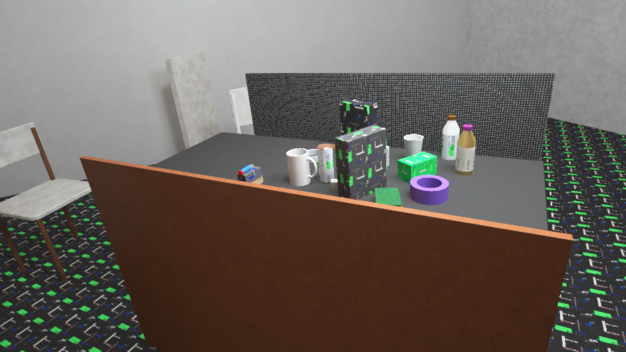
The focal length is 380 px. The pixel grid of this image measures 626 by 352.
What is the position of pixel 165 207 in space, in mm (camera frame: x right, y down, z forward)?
(-488, 104, 1255)

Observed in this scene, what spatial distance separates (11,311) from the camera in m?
2.043

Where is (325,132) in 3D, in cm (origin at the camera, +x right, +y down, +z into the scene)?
(7.0, -23.8, 207.1)

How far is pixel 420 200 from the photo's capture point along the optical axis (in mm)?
1154

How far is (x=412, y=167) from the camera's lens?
4.123 ft

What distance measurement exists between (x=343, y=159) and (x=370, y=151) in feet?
0.310

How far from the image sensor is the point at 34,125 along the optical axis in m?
2.370

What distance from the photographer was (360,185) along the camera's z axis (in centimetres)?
120.4

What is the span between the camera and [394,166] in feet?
4.690

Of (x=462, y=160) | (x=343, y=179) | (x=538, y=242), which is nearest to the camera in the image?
(x=538, y=242)

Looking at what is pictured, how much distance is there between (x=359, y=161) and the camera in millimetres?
1168

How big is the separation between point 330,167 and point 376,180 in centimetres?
17.3

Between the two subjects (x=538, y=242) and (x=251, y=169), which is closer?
(x=538, y=242)

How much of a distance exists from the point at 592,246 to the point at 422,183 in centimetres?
157.3

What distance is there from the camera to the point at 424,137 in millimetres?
1826

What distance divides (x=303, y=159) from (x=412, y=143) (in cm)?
41.5

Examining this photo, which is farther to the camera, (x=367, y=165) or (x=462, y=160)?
(x=462, y=160)

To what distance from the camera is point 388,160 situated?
1435 mm

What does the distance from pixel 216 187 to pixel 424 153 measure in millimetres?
724

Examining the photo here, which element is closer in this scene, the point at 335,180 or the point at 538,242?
the point at 538,242

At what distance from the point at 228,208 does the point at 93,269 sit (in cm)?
171.8

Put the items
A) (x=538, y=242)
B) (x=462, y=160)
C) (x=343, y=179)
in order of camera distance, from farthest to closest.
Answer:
1. (x=462, y=160)
2. (x=343, y=179)
3. (x=538, y=242)

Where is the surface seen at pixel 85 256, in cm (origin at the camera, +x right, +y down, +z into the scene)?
(-148.8, 52.5, 247.3)
